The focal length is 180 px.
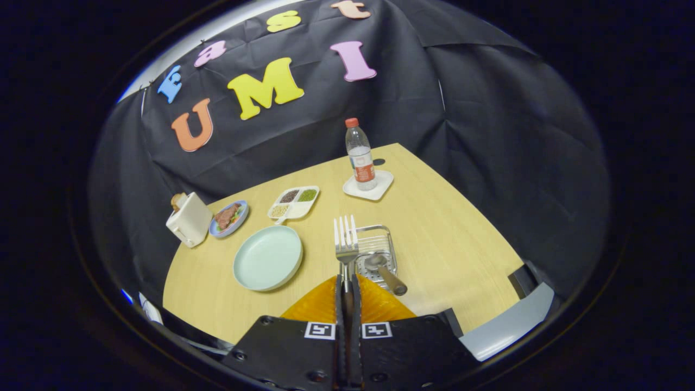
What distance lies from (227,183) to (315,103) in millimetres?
707

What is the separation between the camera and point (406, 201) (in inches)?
17.30

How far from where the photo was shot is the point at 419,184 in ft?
1.59

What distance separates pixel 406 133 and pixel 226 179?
107.2 centimetres

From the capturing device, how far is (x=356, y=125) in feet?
1.31

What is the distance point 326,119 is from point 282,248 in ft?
2.35

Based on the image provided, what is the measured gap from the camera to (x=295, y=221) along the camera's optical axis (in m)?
0.48

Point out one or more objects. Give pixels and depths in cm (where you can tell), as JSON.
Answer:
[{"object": "metal fork", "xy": [345, 241]}, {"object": "wooden table", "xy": [445, 244], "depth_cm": 30.3}, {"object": "spoon", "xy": [383, 269]}, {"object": "wire cutlery holder", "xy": [380, 239]}, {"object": "white toaster", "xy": [188, 220]}, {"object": "pale green plate", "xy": [267, 257], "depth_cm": 37.8}]

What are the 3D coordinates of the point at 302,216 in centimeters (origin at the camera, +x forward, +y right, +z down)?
(47.9, -14.0, 5.5)

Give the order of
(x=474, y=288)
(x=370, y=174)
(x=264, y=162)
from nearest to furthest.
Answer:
(x=474, y=288)
(x=370, y=174)
(x=264, y=162)

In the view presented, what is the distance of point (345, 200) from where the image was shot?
1.665 ft

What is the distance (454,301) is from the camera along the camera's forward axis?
0.659 ft

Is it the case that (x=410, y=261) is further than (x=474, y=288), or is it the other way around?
(x=410, y=261)

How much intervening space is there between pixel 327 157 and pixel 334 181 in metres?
0.35

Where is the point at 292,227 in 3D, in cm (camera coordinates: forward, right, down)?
(46.2, -16.5, 9.1)

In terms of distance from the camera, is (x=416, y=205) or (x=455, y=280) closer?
(x=455, y=280)

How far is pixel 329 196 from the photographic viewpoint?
1.798 feet

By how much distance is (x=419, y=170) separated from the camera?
0.54 metres
